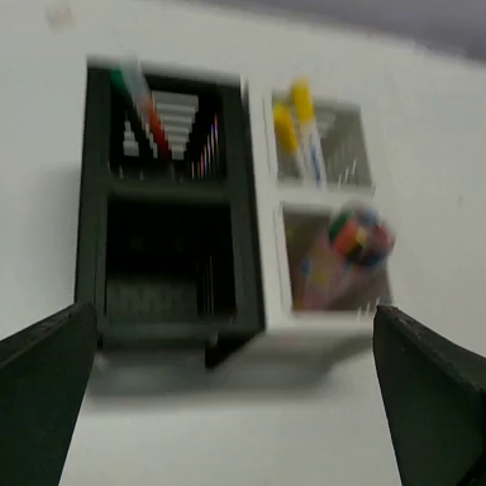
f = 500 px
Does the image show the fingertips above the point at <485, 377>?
yes
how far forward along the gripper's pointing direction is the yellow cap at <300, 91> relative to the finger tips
roughly 0.243 meters
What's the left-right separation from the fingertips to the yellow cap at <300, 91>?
right 0.040 meters
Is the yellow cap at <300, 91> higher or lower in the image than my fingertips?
higher
